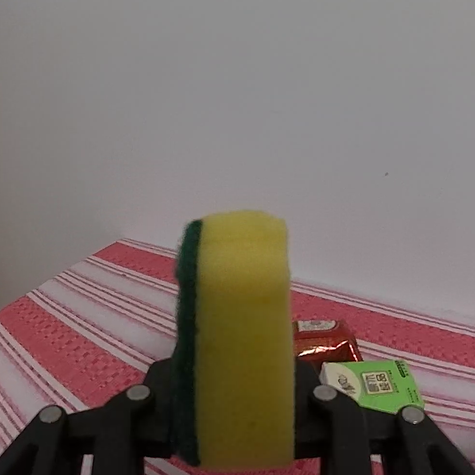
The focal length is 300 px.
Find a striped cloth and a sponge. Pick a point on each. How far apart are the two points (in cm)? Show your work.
Striped cloth: at (82, 337), depth: about 25.3 cm
Sponge: at (232, 358), depth: about 7.1 cm
Offset across the image: about 15.6 cm
Depth offset = 25.3 - 7.1 = 18.2 cm
Total distance = sqrt(offset across the image^2 + depth offset^2) = sqrt(15.6^2 + 18.2^2) = 24.0 cm
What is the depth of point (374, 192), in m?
0.29
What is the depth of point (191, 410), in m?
0.07
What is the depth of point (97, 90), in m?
0.39
